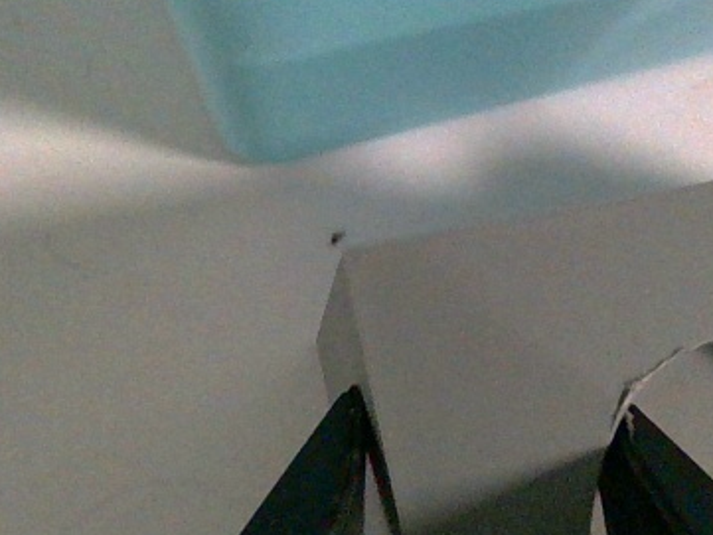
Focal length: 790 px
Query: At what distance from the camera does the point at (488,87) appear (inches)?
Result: 6.3
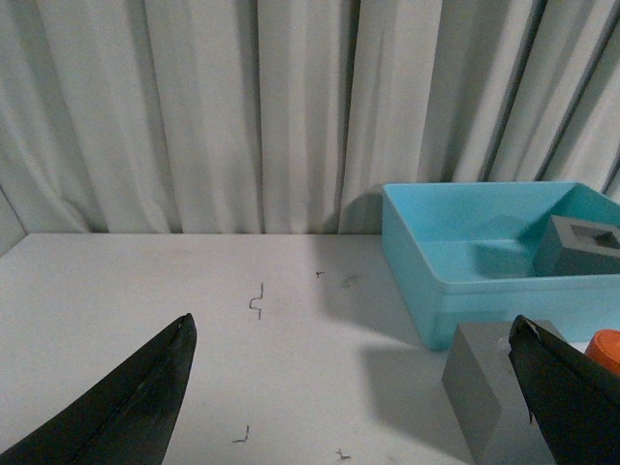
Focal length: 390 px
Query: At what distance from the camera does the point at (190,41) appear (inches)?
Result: 18.4
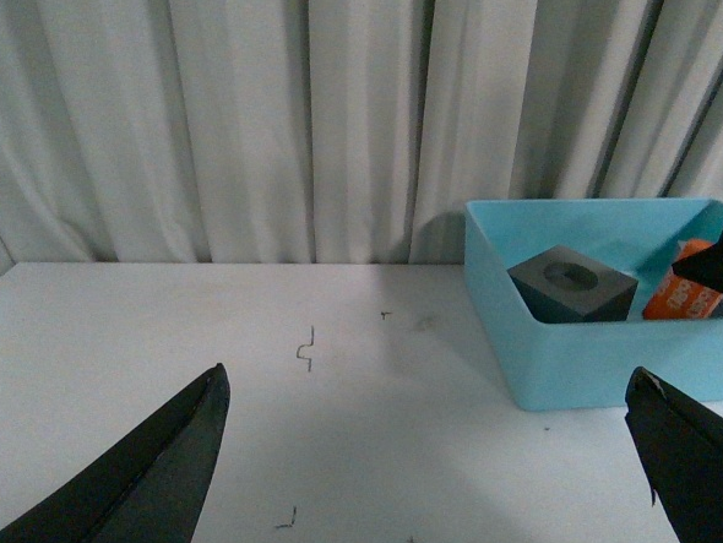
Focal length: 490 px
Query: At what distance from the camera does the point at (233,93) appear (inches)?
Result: 20.0
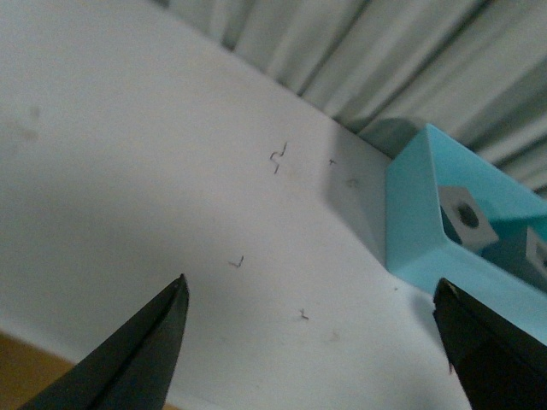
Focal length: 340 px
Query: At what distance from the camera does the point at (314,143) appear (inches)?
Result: 21.1
